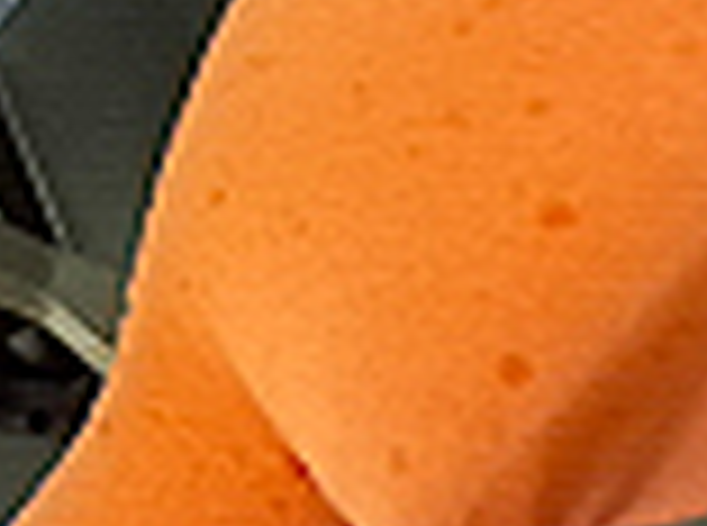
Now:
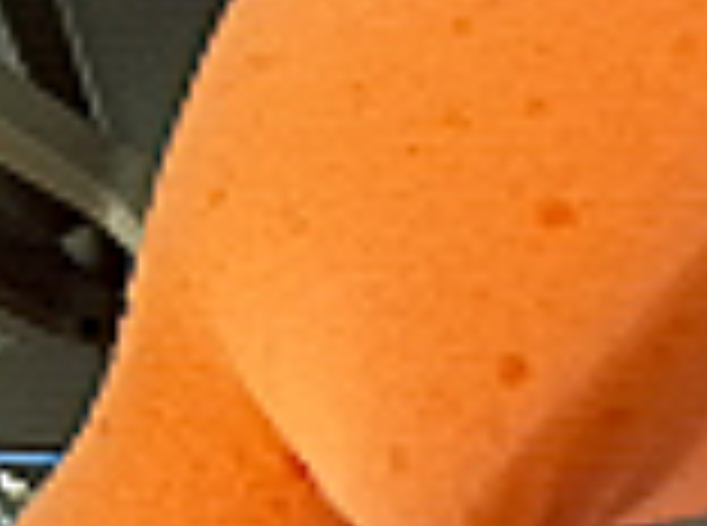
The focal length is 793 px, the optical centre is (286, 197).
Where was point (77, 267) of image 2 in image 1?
[23, 365]
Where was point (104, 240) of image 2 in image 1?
[47, 339]
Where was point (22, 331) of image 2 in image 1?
out of view
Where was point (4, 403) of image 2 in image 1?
out of view
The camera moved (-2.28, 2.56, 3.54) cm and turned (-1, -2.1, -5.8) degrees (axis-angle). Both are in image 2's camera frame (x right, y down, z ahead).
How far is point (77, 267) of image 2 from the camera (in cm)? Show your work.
Same point in image 1: (23, 365)
Lens distortion: small
Without the rotation = (23, 365) rotated by (1, 2.1, 5.8) degrees = (41, 323)
Disparity in y = 323 − 267 = 56 px
Pixels from centre = 323 − 197 = 126 px
Depth = (focal length × move down − pixels from centre × move ahead) ÷ disparity = (793 × 2.56 − 126 × 3.54) ÷ 56 = (2030.08 − 446.04) ÷ 56 = 1584.04 ÷ 56 = 28.3 cm
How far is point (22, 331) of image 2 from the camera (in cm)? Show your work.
Same point in image 1: out of view, so can't triangulate
Estimated depth ≈ 25.3 cm
